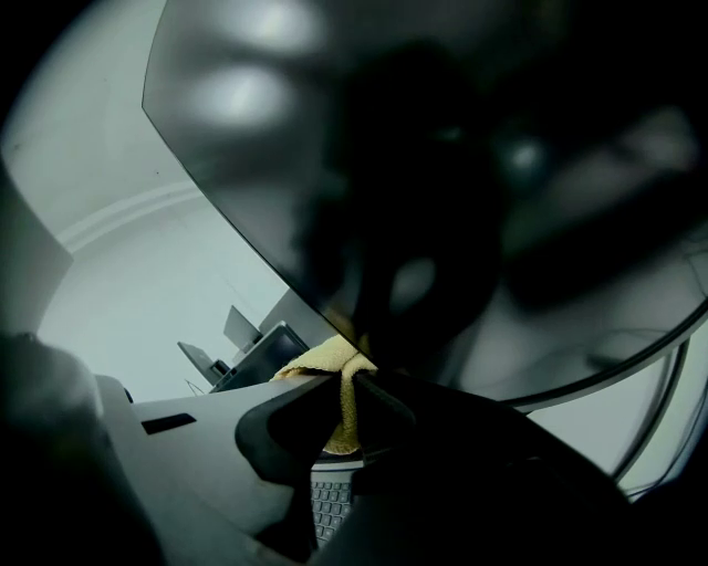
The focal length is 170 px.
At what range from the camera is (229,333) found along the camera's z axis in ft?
3.574

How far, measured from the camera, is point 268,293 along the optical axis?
6.257 ft

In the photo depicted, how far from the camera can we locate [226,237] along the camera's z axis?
1.827 metres

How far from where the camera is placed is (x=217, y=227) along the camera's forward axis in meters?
1.789

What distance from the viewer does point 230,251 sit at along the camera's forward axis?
1800mm

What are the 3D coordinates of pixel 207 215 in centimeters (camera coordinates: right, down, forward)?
(-194.2, -92.4, 174.5)

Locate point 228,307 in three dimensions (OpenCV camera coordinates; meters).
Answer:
(-1.308, 0.258, 1.533)

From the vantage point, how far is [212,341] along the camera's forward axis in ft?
4.262

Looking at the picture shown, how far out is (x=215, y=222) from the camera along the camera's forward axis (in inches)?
70.36

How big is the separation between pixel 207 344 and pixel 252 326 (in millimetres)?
950

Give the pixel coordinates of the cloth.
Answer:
(324, 362)

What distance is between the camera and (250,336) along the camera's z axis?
0.964m
